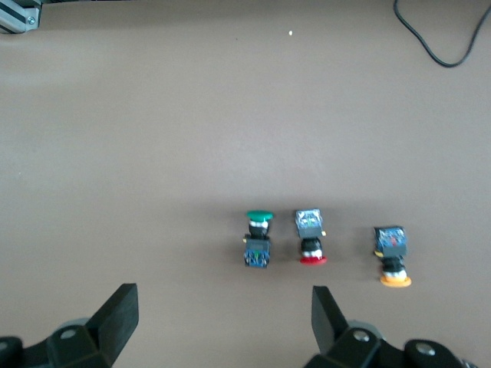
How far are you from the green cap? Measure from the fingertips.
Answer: About 26.0 centimetres.
